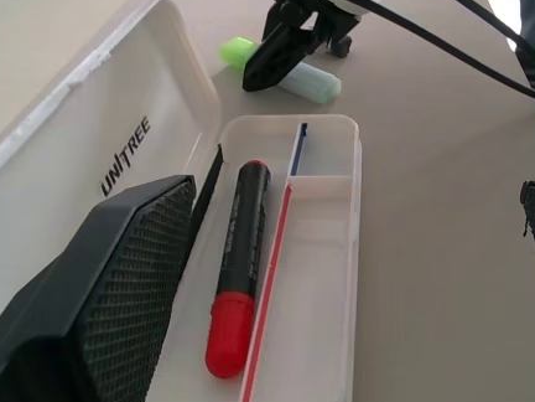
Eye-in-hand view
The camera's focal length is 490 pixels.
Tell me if the red marker would slide into a 3.2cm opening without touching the sides. Return a boolean.
true
